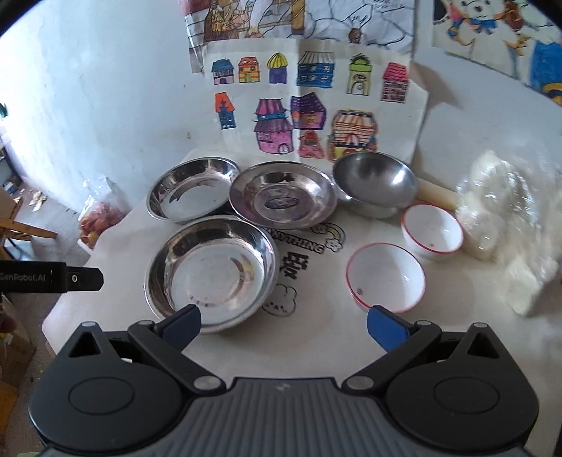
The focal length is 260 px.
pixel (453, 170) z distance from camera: 0.334 m.
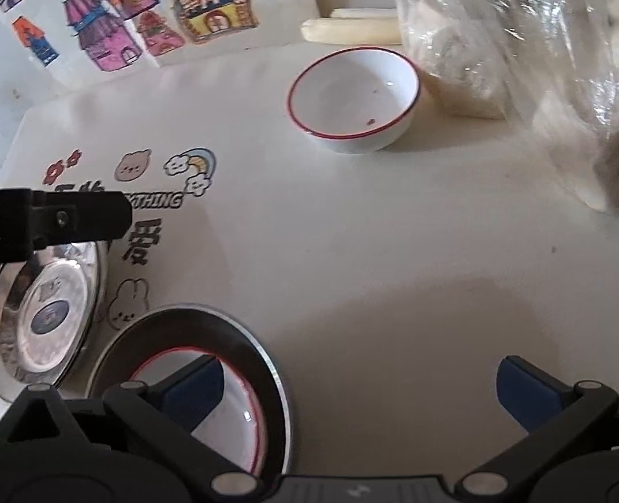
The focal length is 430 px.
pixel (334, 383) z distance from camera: 0.219 m.
